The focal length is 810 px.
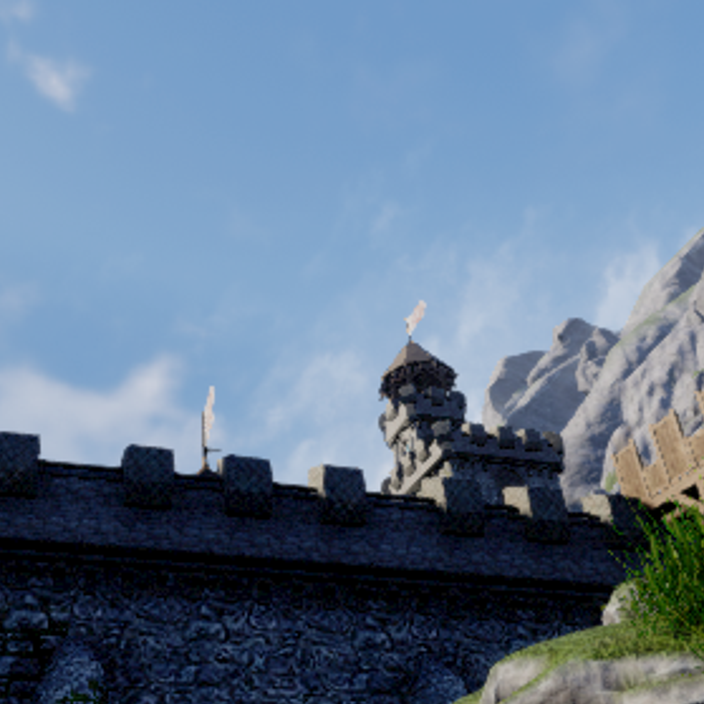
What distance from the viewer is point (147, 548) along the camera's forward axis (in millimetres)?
21407

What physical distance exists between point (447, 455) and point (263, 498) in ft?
146

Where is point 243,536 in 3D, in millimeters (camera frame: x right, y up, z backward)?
(-3176, -5418, -22877)

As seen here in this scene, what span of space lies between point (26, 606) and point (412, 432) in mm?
61450

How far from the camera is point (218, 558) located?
72.7 feet

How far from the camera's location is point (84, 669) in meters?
18.4

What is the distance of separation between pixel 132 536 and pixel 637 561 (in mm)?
16696

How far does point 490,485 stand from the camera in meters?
66.6

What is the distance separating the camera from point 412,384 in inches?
3182

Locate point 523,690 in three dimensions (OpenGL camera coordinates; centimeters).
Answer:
(114, -231, -545)

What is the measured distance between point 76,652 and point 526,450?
5497 cm

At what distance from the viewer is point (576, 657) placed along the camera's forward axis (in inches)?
215

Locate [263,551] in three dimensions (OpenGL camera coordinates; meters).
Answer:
(-2.58, -5.85, -22.83)

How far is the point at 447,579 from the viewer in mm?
24775

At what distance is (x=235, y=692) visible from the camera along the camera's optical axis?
20450 mm

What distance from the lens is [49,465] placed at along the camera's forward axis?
21.9 metres
